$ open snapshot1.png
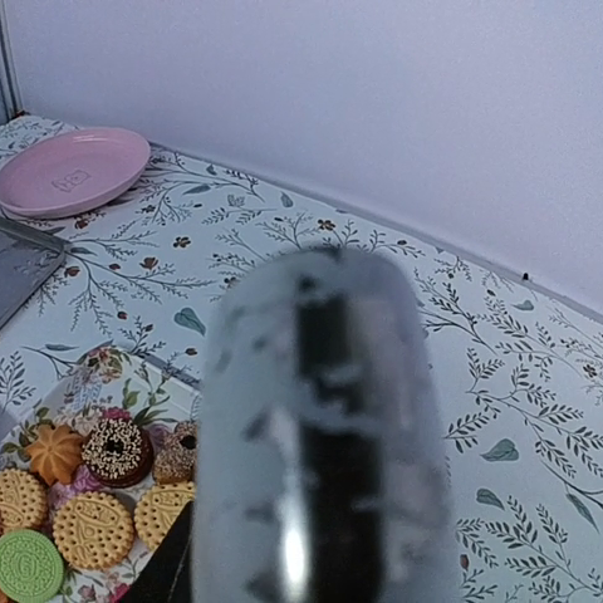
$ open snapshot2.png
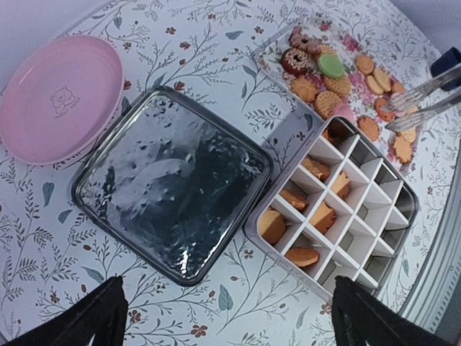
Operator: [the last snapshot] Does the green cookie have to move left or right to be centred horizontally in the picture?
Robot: left
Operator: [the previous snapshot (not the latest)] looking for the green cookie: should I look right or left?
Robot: left
